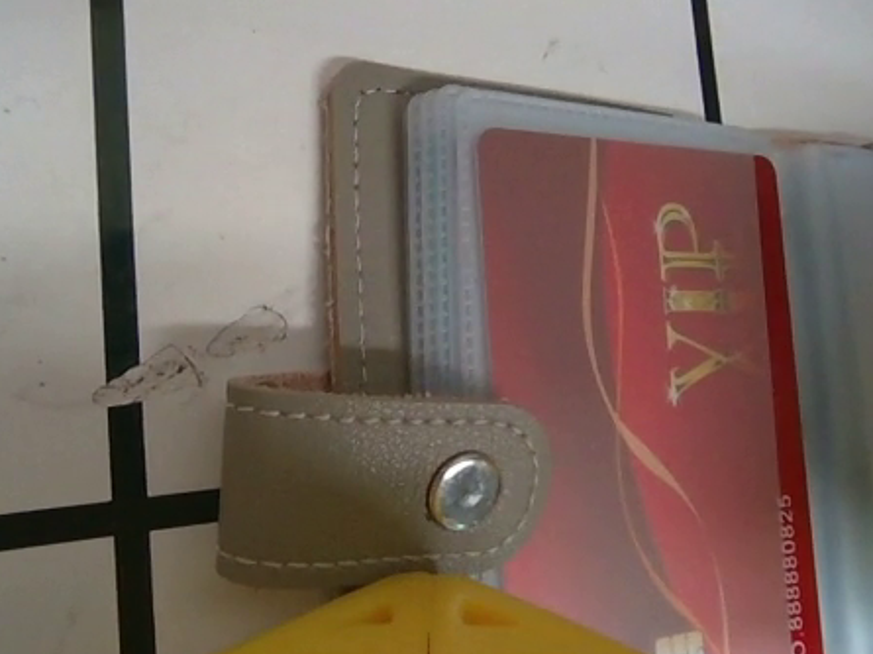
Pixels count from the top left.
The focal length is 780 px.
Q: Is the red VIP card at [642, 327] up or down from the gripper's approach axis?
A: up
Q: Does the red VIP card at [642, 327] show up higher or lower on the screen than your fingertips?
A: higher
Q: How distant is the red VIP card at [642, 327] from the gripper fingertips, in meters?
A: 0.049
